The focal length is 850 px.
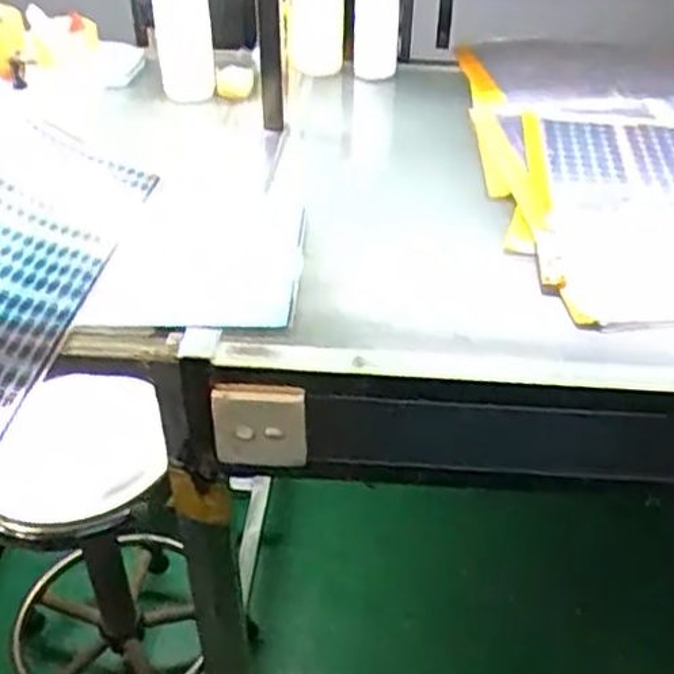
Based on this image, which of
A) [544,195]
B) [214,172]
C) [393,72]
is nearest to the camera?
[544,195]

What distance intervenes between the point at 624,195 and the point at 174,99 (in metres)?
0.74

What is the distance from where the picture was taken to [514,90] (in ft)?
4.70

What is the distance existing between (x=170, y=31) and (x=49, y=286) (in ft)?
1.99

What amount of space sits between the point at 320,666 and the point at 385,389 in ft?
3.54

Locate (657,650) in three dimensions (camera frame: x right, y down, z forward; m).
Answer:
(0.593, 0.581, 1.554)

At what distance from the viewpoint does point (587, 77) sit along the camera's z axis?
131.5 centimetres

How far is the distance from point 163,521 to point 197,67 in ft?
2.53

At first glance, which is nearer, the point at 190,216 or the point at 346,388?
the point at 346,388

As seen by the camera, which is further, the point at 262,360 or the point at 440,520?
the point at 440,520

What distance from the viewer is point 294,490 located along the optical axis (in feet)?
5.46

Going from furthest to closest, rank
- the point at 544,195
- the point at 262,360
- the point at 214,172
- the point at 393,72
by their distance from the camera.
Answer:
the point at 393,72
the point at 214,172
the point at 544,195
the point at 262,360

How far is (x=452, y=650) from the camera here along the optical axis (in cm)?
166.2

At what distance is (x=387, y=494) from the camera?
1621 millimetres

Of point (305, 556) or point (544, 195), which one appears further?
point (305, 556)

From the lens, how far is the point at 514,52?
1.42 metres

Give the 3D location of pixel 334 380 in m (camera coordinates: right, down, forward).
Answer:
(-0.002, 0.041, 0.806)

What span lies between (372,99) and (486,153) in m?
0.34

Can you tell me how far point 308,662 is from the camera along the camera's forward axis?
1704 millimetres

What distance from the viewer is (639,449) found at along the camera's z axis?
32.04 inches

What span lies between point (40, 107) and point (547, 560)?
1.21m

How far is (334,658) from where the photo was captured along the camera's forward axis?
5.572 ft

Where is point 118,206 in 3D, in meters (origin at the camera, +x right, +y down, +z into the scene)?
(-0.379, -0.226, 1.486)
